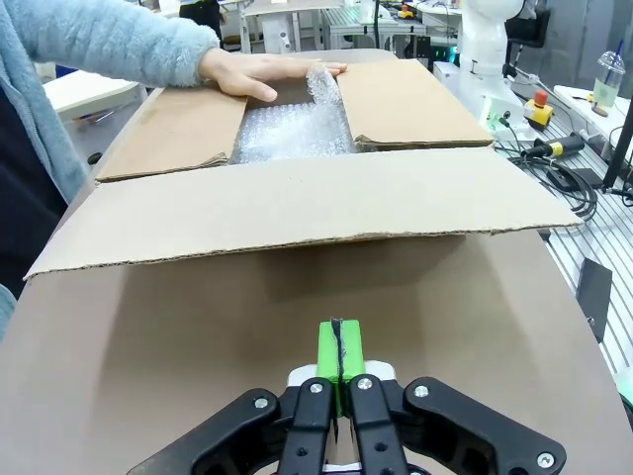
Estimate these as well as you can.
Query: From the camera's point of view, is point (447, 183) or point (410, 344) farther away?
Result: Point (410, 344)
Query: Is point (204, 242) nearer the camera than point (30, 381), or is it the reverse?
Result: Point (204, 242)
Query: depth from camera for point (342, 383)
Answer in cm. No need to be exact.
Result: Approx. 11 centimetres
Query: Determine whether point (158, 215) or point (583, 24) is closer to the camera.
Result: Point (158, 215)
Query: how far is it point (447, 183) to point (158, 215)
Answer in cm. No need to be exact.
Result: Approx. 18 centimetres
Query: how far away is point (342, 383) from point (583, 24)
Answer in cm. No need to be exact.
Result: Approx. 397 centimetres
